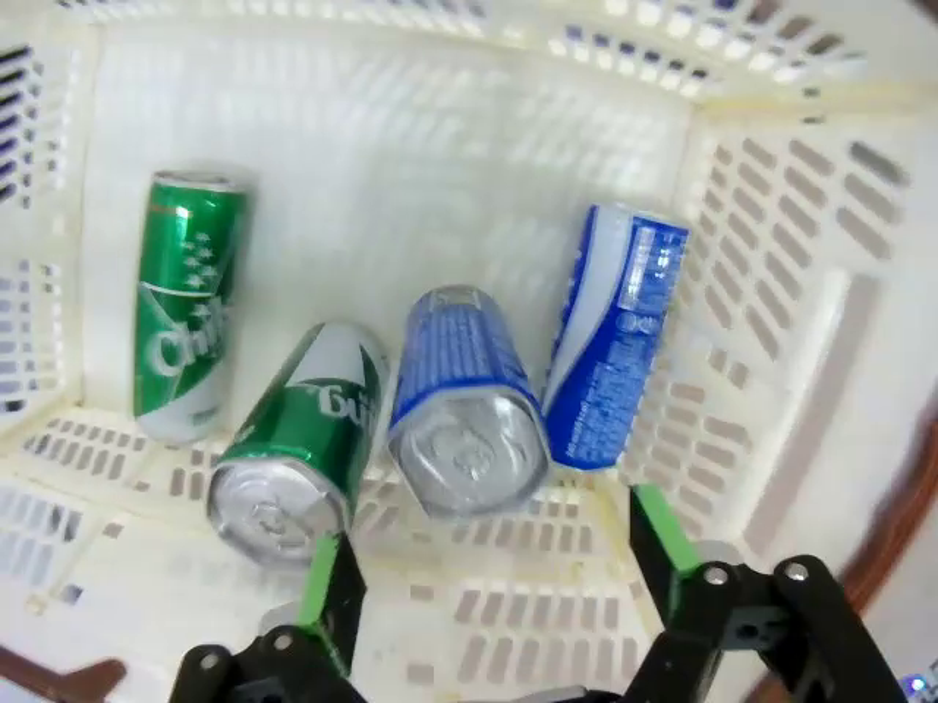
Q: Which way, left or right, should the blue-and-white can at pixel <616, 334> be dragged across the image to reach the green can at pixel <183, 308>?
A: left
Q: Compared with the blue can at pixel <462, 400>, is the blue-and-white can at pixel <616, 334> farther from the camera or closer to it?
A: farther
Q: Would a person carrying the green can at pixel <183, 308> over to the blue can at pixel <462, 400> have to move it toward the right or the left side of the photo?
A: right
